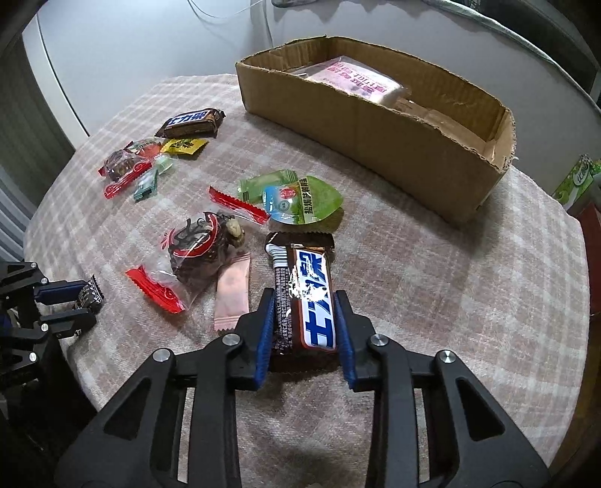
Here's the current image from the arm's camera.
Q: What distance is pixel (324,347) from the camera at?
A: I'd say 9.7 centimetres.
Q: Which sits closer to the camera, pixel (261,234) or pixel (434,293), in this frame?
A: I'd say pixel (434,293).
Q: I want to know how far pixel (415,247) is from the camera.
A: Maybe 14.1 centimetres.
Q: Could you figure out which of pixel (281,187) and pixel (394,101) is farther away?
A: The farther one is pixel (394,101).
